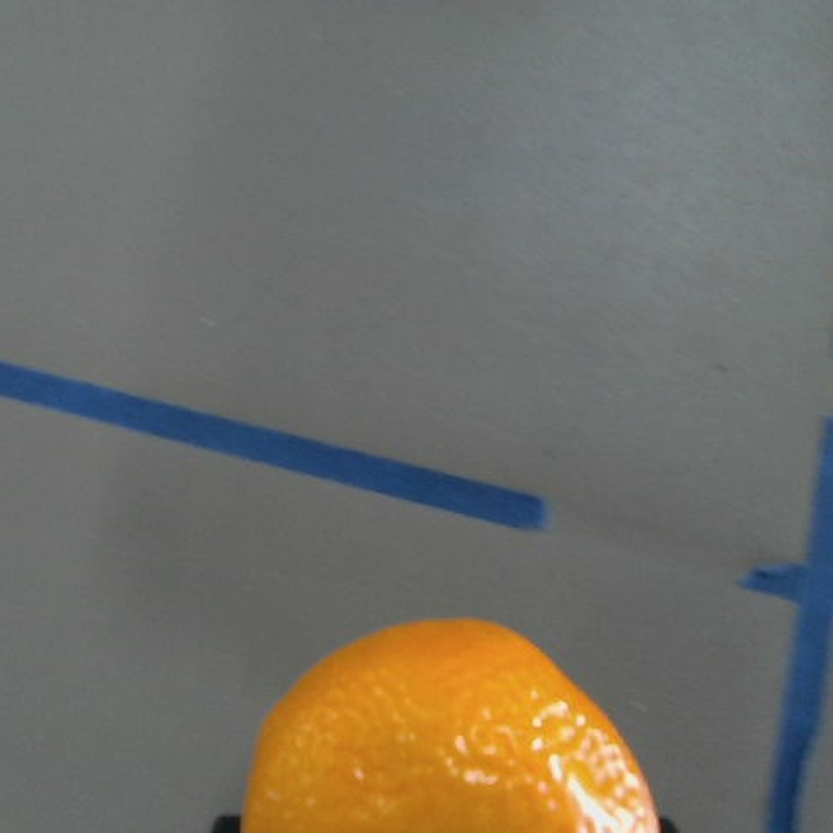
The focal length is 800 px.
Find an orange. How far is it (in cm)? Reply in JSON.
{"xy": [434, 728], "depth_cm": 14.2}
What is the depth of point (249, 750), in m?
0.21
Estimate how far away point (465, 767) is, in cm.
13.8
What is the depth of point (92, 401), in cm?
23.2
